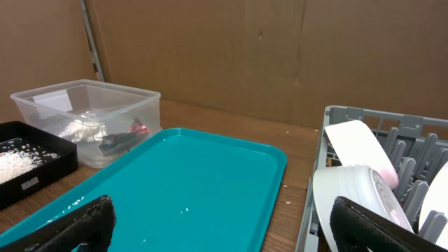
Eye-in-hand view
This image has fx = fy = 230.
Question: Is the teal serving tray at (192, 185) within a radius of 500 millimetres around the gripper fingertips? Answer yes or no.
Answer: yes

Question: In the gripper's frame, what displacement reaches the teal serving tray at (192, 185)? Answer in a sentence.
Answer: Move the gripper 53 millimetres to the left, 185 millimetres down and 240 millimetres forward.

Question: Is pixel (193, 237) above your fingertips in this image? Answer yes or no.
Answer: No.

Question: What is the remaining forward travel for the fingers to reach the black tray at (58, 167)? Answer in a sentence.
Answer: The approach-axis offset between the TCP and the black tray at (58, 167) is 259 millimetres.

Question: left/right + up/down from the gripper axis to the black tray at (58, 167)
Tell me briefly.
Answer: Move 293 millimetres to the left and 164 millimetres down.

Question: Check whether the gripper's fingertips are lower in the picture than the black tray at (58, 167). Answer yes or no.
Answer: Yes.

